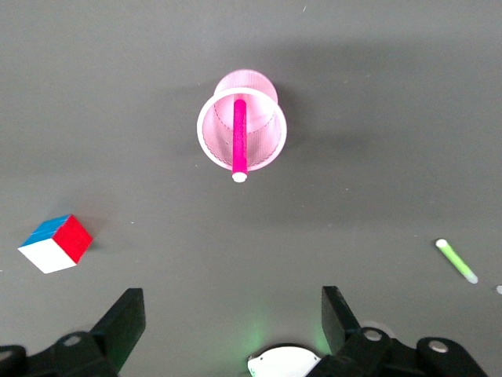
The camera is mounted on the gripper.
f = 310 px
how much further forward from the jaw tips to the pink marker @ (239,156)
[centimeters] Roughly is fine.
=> 16
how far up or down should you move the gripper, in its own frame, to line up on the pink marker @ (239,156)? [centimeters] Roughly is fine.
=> up by 8
